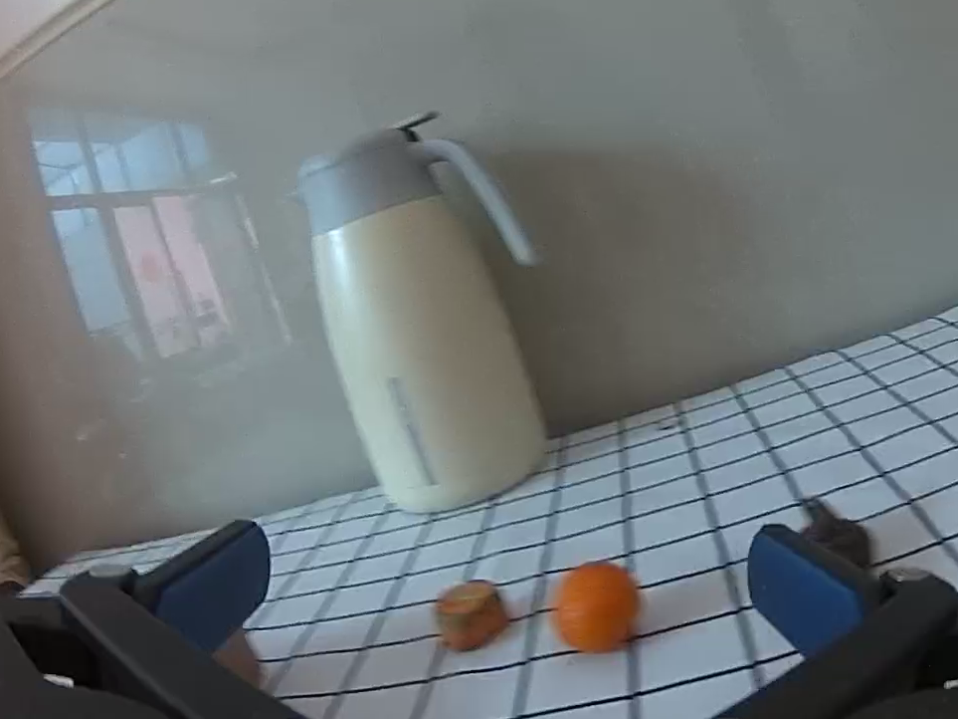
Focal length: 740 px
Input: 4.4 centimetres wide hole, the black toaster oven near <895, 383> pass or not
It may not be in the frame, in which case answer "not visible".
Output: not visible
